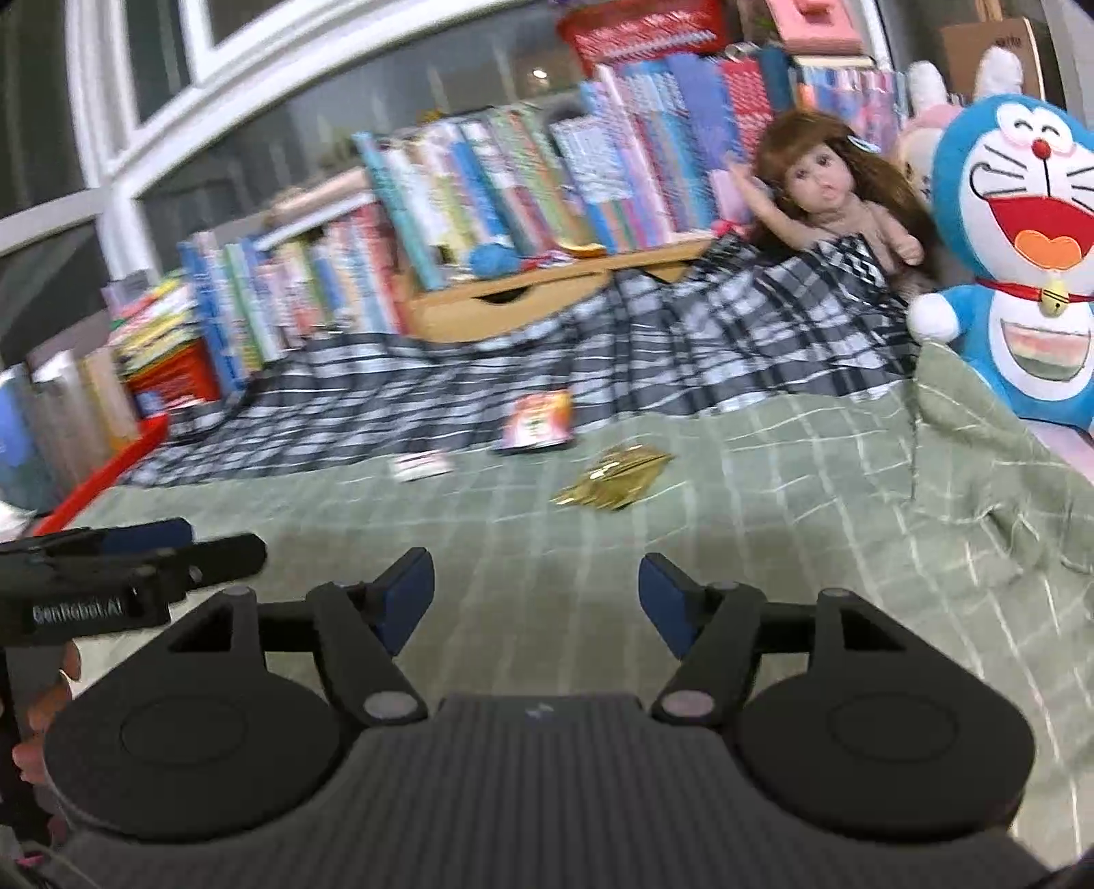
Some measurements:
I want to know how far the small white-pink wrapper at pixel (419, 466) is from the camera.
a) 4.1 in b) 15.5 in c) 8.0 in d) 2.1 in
b) 15.5 in
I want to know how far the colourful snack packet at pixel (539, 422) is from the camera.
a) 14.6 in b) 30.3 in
a) 14.6 in
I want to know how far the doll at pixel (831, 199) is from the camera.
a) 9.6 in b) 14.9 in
b) 14.9 in
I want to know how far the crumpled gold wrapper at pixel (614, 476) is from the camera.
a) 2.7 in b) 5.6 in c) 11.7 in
c) 11.7 in
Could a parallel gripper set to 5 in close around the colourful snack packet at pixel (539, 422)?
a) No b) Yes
b) Yes
